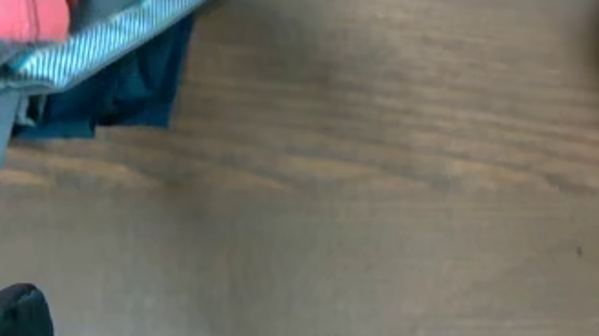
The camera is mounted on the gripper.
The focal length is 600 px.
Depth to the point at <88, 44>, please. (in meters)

0.262 meters

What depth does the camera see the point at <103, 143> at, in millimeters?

350 millimeters

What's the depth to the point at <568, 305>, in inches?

14.2 inches

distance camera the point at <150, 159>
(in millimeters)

351 millimeters

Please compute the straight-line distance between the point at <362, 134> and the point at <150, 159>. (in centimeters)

12.9 centimeters

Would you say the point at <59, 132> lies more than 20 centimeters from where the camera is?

yes

